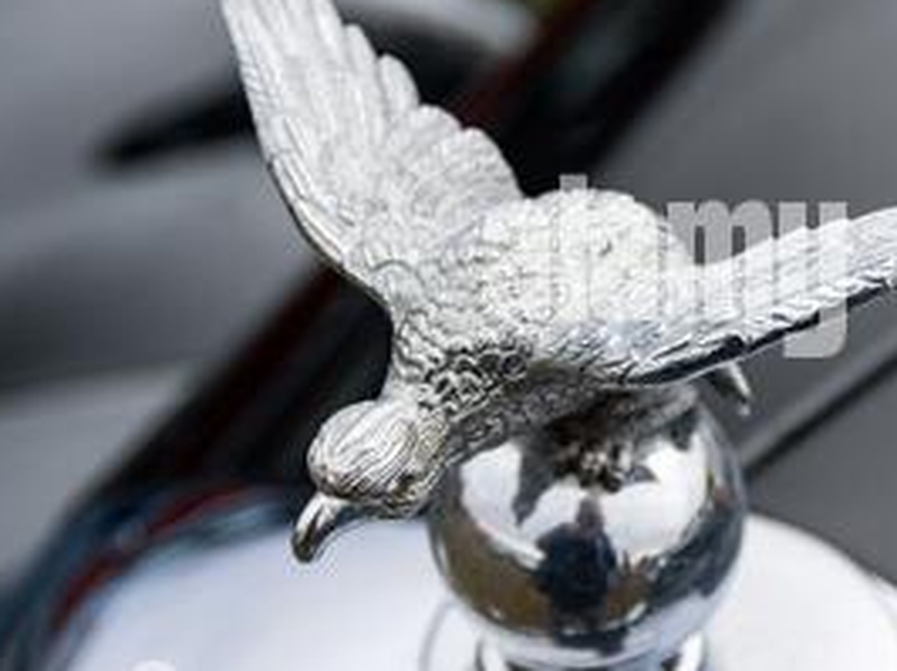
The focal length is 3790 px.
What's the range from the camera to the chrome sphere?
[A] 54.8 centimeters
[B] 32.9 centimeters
A
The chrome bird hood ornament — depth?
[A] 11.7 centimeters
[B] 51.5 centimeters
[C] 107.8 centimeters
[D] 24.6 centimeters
B
